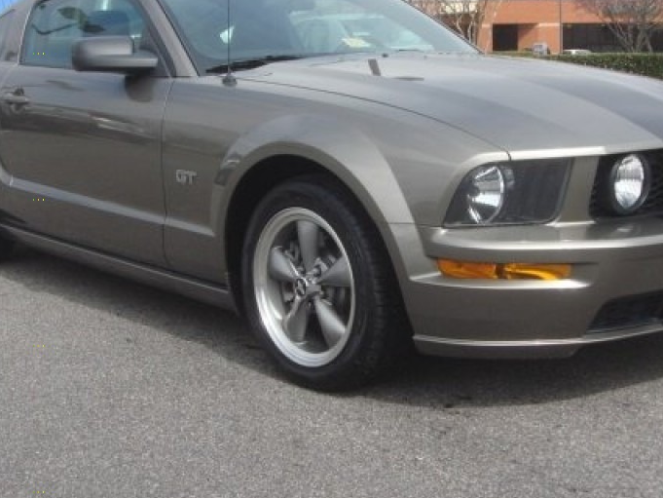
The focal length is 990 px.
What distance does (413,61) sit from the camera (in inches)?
158

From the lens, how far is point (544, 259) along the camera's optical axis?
9.62ft

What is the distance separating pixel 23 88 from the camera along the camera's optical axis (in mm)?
4831

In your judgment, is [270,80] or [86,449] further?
[270,80]

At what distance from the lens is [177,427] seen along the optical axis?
3220 millimetres

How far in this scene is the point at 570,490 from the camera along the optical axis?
2684mm

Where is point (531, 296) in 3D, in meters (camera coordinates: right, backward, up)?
(0.60, -2.96, -0.14)

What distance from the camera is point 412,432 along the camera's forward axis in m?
3.11

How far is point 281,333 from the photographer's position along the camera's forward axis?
11.8 feet

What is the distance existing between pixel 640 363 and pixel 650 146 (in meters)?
0.94

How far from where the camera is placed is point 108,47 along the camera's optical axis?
3904mm

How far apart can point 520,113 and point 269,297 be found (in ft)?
3.79

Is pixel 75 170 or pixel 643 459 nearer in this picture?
pixel 643 459

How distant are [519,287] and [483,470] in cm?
55

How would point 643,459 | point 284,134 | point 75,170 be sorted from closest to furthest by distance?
point 643,459, point 284,134, point 75,170

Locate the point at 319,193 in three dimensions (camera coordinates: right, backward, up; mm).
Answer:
(-40, -3335, 187)

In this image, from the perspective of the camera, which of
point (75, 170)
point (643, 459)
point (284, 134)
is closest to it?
point (643, 459)

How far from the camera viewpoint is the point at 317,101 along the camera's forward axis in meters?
3.40

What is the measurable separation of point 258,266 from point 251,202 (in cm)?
25

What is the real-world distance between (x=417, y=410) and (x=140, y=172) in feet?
5.09

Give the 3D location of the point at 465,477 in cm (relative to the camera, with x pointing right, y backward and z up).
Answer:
(38, -278, -64)

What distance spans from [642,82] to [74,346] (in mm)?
2520

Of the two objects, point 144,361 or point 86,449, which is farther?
point 144,361
